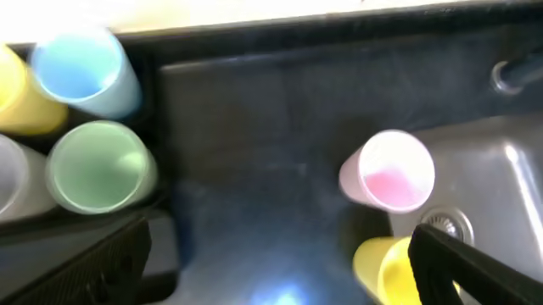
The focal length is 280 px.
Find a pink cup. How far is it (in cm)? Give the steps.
Pixel: (402, 158)
Opposite edges: (377, 208), (401, 131)
Span in pixels = √((401 - 377)² + (208 - 131)²) = 81 px
Physical span ≈ 7.9 cm
Distance = focal length · physical span / span in pixels = 280 · 7.9 / 81 = 27.3 cm
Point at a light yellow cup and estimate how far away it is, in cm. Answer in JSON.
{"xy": [32, 115], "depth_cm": 24.9}
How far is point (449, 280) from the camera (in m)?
0.070
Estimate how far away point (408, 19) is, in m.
0.356
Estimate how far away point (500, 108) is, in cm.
40.4
